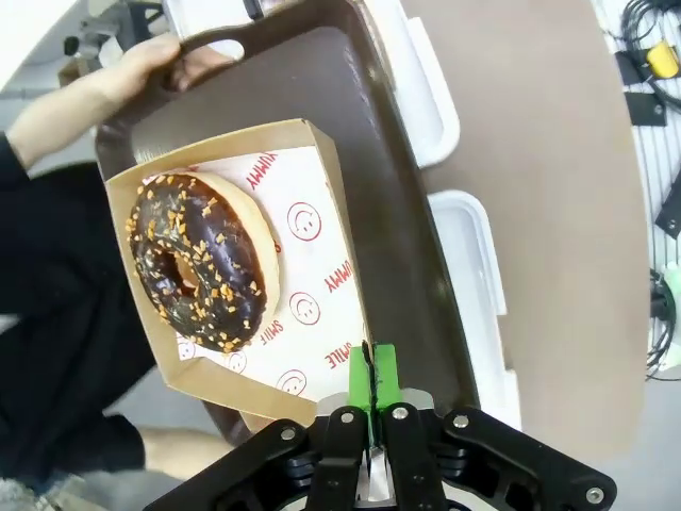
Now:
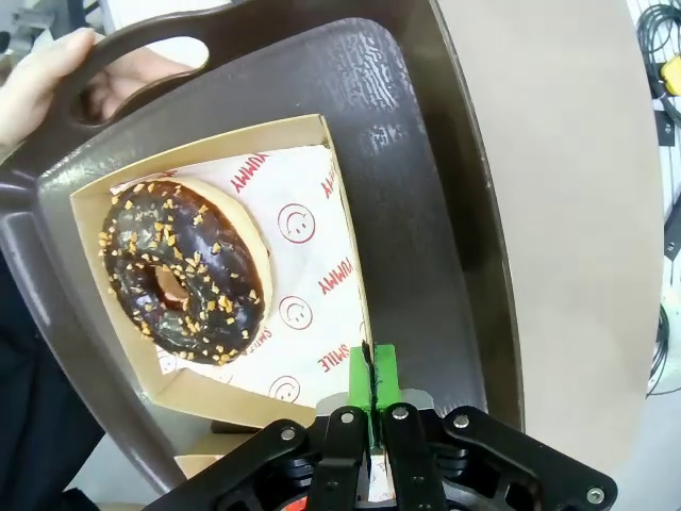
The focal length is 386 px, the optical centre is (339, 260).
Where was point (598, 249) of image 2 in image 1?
[576, 211]
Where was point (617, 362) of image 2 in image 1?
[610, 326]
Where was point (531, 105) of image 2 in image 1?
[502, 86]
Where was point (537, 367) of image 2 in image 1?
[528, 322]
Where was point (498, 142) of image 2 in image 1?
[475, 117]
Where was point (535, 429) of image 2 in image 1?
[532, 388]
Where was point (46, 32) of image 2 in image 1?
[112, 39]
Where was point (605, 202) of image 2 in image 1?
[579, 168]
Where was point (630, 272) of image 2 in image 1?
[612, 234]
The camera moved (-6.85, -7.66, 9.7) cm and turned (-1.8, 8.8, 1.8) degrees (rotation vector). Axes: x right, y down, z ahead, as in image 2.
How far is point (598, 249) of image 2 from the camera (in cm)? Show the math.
In image 1: (576, 211)
Lens distortion: too large to triangulate
Depth by eye ≈ 39.4 cm
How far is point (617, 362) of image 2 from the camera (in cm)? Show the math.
In image 1: (610, 326)
Lens distortion: too large to triangulate
Depth by eye ≈ 44.8 cm
